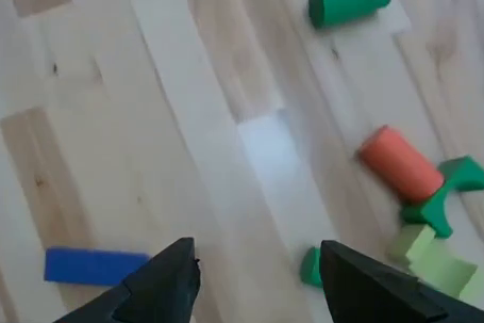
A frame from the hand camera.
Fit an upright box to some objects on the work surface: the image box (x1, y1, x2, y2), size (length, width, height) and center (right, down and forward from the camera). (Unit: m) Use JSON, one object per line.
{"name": "orange cylinder block", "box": [358, 126, 444, 204], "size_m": [0.063, 0.030, 0.029], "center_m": [0.120, 0.004, 0.276]}

